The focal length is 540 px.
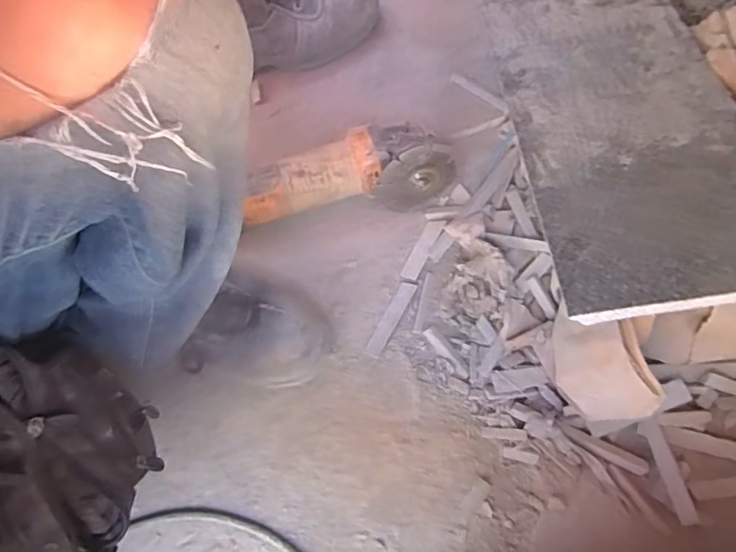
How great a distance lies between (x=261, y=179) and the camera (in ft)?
2.03

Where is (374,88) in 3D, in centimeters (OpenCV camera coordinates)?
(0.9, -25.2, 73.5)

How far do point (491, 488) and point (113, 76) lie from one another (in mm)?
526

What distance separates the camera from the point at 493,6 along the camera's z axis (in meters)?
0.73

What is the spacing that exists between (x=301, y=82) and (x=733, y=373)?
0.62 meters

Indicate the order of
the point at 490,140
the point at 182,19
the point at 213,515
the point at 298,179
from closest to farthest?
the point at 182,19 → the point at 213,515 → the point at 298,179 → the point at 490,140

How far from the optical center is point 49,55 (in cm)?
19.4

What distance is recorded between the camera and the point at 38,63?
7.65 inches

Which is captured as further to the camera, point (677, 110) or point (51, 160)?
point (677, 110)

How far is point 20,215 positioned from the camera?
25.6 cm

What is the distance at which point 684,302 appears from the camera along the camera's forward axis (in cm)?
45.7

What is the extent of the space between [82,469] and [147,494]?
8.31 inches

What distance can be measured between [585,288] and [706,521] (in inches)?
11.77

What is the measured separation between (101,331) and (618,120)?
1.792ft

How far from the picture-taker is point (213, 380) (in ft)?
2.00

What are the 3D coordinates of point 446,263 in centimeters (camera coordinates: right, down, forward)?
(9.4, -1.5, 64.8)

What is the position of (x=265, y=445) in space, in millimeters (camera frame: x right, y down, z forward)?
(-111, 184, 589)

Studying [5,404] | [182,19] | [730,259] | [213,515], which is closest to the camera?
[182,19]

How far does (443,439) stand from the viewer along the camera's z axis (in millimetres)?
590

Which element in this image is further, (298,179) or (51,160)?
(298,179)

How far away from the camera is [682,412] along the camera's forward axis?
0.57 m

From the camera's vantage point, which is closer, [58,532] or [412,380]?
[58,532]

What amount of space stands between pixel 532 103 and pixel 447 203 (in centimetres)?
15.1
